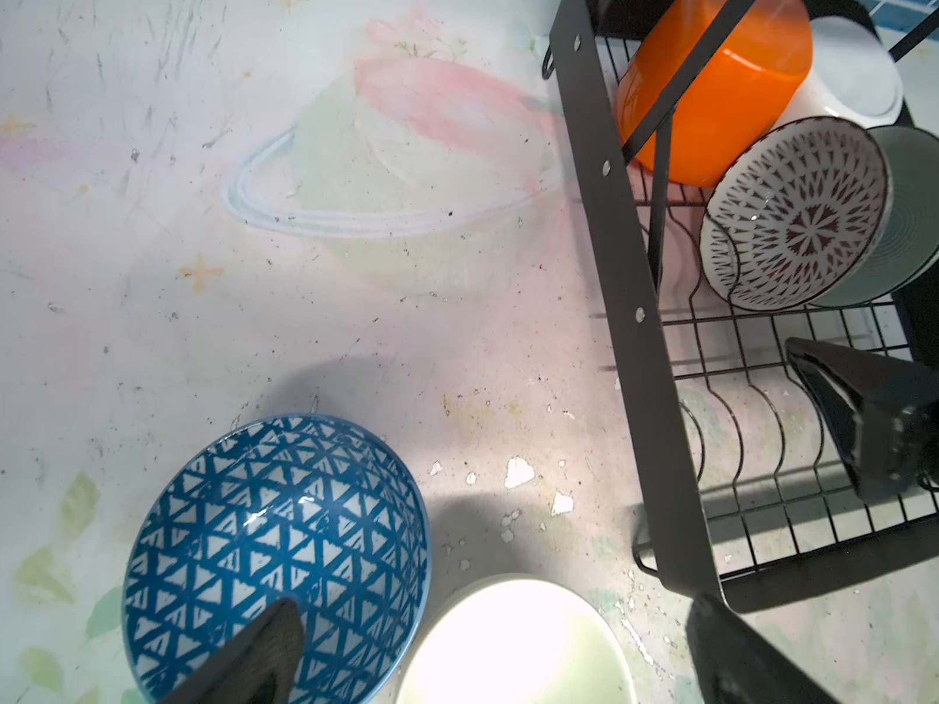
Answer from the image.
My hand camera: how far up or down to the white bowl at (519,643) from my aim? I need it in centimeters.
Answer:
Down by 15.3 cm
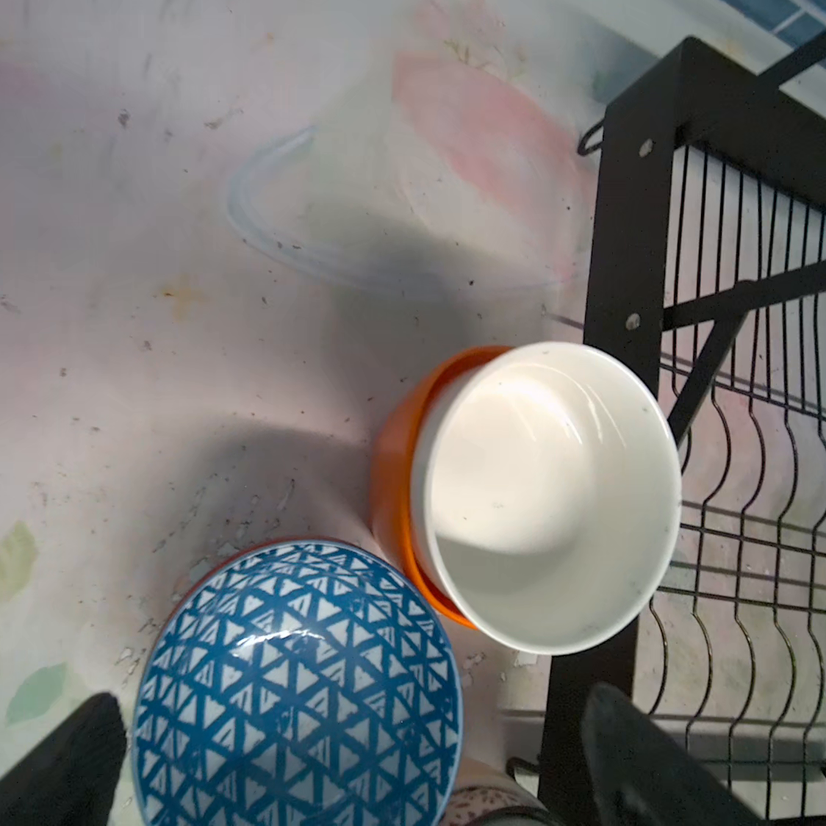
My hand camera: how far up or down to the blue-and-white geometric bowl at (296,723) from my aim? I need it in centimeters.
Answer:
Down by 12.1 cm
